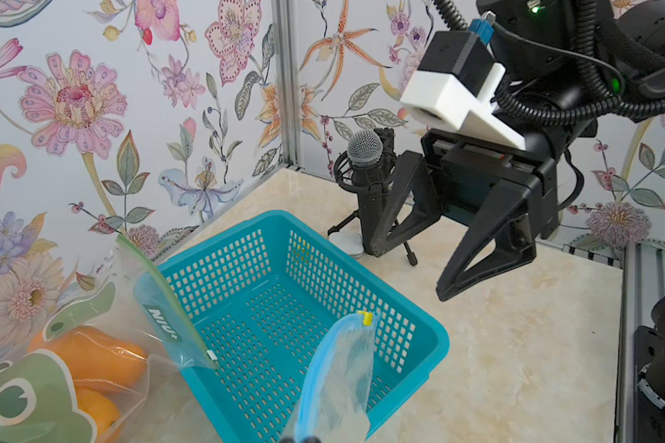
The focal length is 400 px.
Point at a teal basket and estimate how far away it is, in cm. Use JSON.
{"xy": [265, 284], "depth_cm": 66.4}
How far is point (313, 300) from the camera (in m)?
0.629
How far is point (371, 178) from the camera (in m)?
0.599
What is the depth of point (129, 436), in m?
0.483
